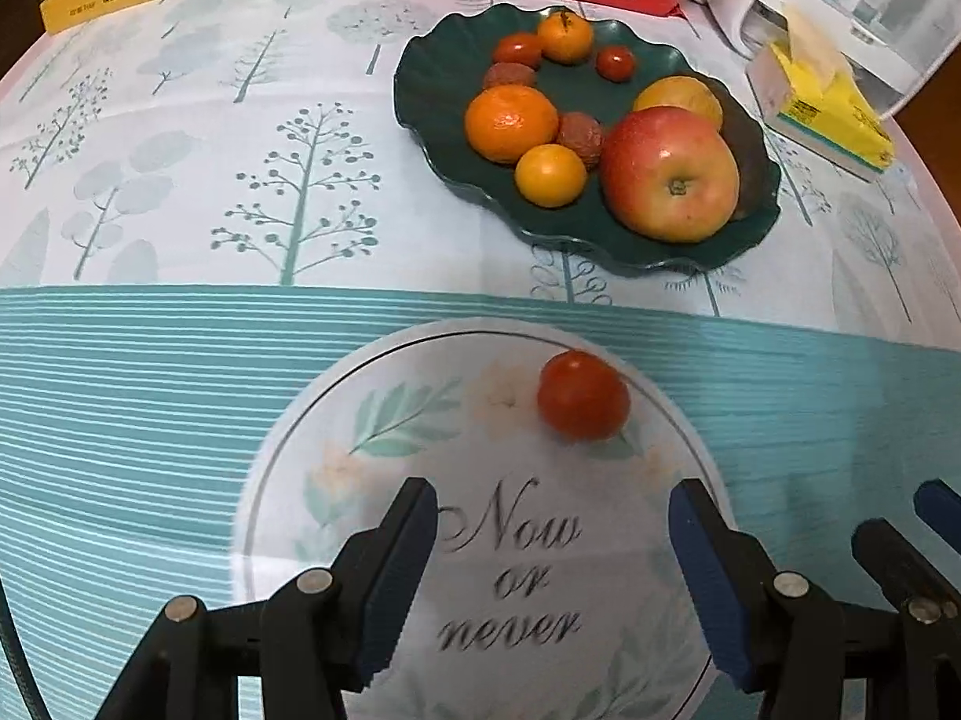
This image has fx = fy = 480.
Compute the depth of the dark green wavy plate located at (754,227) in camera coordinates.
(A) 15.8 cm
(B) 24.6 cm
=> (B) 24.6 cm
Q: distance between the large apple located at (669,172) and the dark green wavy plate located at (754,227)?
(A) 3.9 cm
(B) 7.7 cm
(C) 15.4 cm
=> (B) 7.7 cm
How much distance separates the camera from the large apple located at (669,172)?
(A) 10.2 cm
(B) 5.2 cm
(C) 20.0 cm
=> (C) 20.0 cm
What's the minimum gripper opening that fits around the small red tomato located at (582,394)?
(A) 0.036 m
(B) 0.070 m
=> (A) 0.036 m
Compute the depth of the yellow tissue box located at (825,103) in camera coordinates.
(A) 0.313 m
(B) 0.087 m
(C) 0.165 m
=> (A) 0.313 m
